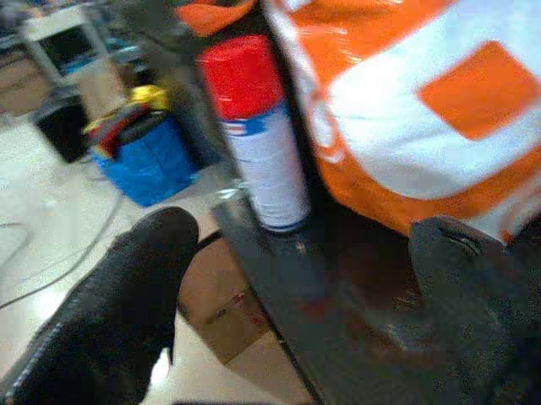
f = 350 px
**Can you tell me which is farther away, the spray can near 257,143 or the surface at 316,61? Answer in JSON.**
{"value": "spray can near 257,143"}

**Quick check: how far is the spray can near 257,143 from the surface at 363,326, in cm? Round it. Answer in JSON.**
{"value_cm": 19}

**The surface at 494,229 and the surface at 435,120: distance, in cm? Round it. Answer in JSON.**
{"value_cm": 12}

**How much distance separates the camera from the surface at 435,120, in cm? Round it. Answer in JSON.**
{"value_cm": 22}

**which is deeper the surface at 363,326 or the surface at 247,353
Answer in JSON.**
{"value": "surface at 247,353"}

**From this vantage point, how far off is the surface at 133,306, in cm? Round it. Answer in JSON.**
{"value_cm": 6}

